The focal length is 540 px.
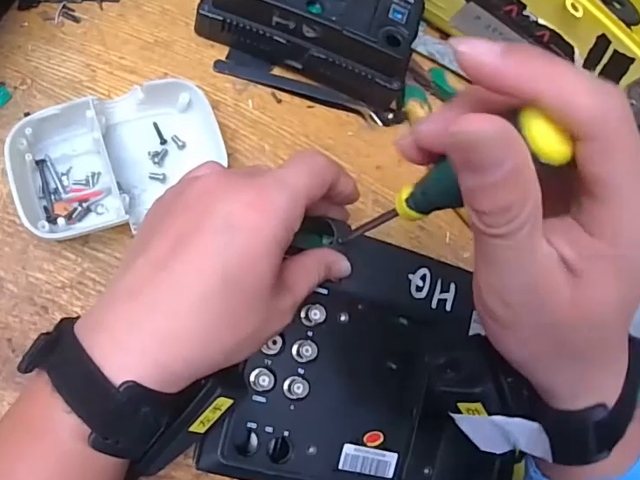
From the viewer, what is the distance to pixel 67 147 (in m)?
0.290

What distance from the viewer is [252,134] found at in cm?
34.0

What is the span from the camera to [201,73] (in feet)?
1.113

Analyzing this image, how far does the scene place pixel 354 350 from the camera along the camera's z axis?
0.298 metres

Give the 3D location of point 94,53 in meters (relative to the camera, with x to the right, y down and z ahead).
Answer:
(-0.142, -0.126, 0.314)

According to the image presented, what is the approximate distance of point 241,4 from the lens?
316mm

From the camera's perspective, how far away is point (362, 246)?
30.6 cm

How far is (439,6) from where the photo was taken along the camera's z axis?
0.382 metres

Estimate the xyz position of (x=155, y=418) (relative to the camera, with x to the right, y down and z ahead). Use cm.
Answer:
(-6.6, 7.2, 20.2)

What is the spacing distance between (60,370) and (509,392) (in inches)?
7.35

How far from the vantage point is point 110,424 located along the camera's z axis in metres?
0.190

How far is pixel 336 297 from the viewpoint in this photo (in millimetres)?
296

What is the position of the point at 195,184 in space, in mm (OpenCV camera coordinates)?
(-54, -25, 233)
